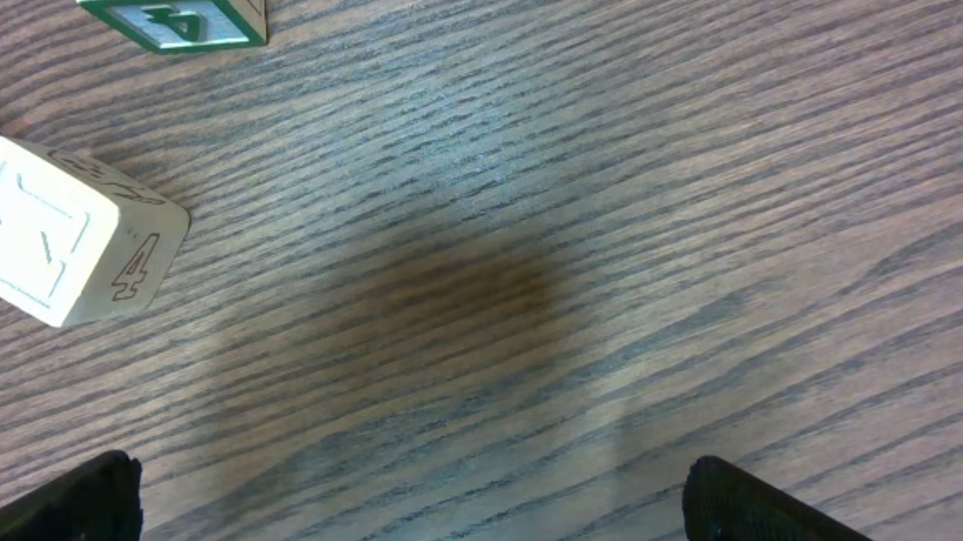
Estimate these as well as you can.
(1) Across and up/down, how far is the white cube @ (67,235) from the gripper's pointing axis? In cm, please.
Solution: 7.3cm to the left; 3.5cm up
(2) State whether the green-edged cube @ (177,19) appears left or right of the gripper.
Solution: Left
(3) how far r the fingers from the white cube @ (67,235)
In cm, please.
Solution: Roughly 8.6cm
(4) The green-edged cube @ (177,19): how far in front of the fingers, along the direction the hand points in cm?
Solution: Roughly 5.8cm
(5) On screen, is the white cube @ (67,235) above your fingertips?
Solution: Yes
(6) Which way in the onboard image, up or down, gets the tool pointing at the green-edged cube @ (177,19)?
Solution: Up
